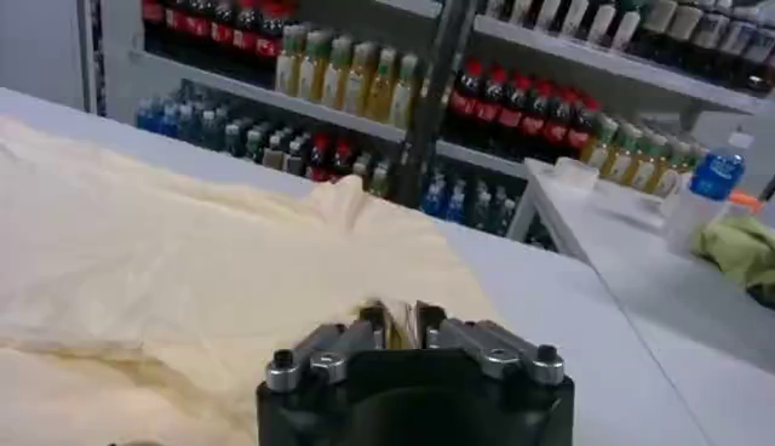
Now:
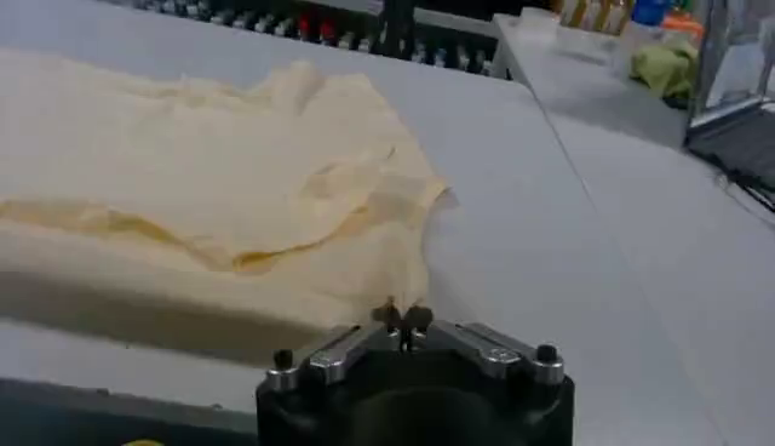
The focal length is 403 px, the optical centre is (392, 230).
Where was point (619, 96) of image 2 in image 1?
[692, 282]
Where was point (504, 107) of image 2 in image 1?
[573, 303]
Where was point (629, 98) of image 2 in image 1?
[708, 287]
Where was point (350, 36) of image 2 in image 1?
[367, 158]
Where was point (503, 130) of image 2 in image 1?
[584, 351]
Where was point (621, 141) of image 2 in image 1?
[742, 373]
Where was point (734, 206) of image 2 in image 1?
out of view
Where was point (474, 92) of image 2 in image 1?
[530, 275]
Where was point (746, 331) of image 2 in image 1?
out of view
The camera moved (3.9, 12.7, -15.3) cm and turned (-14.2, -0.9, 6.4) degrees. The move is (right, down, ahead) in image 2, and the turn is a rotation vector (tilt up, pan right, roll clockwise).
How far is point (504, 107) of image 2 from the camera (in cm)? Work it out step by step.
Same point in image 1: (573, 303)
Lens distortion: small
Without the rotation = (573, 303) rotated by (14.2, 0.9, -6.4) degrees = (581, 182)
Shift in x = 581 - 504 = 77 px
Pixels from centre = 581 - 392 = 189 px
Depth = (focal length × move right - pixels from centre × move ahead) / shift = (403 × 3.9 - 189 × (-15.3)) / 77 = (1571.7 - (-2891.7)) / 77 = 4463.4 / 77 = 58.0 cm
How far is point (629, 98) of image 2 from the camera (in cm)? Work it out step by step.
Same point in image 1: (708, 287)
Lens distortion: small
Without the rotation = (708, 287) rotated by (14.2, 0.9, -6.4) degrees = (719, 150)
Shift in x = 719 - 629 = 90 px
Pixels from centre = 719 - 392 = 327 px
Depth = (focal length × move right - pixels from centre × move ahead) / shift = (403 × 3.9 - 327 × (-15.3)) / 90 = (1571.7 - (-5003.1)) / 90 = 6574.8 / 90 = 73.1 cm
